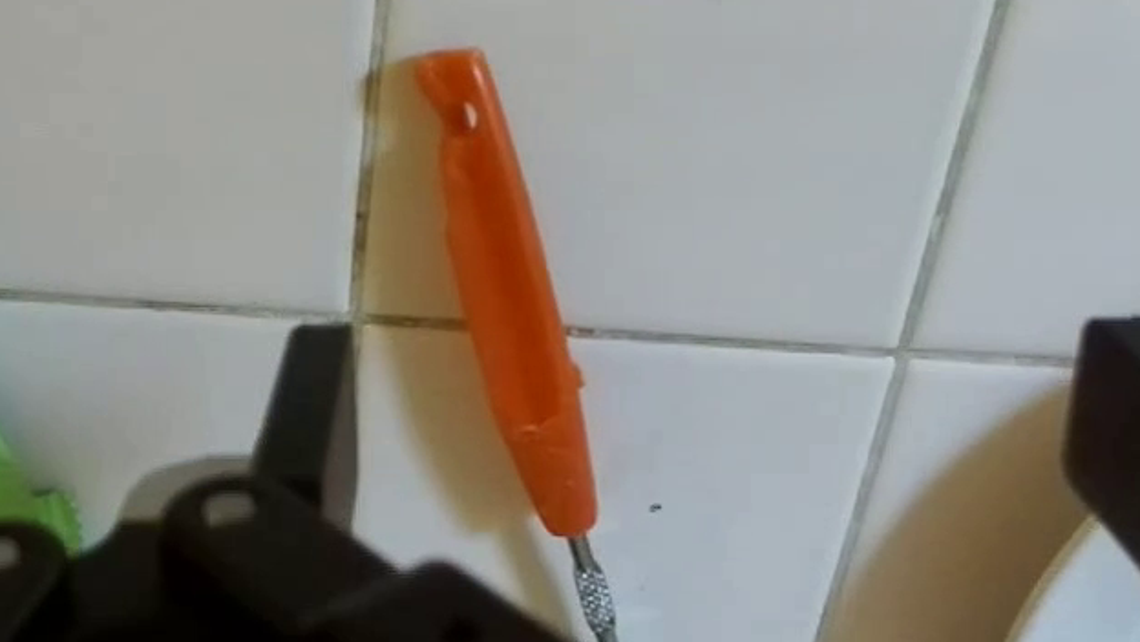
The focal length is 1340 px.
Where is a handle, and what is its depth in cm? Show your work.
Position in the image: (512, 306)
Opposite edges: (463, 306), (553, 282)
Size in pixels = √((553 − 463)² + (306 − 282)²) = 93 px
True size ≈ 1.8 cm
Distance from the camera = focal length × true size / size in pixels = 1340 × 1.8 / 93 = 25.9 cm
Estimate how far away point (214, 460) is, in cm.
27.7
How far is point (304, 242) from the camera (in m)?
0.260
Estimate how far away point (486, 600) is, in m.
0.095
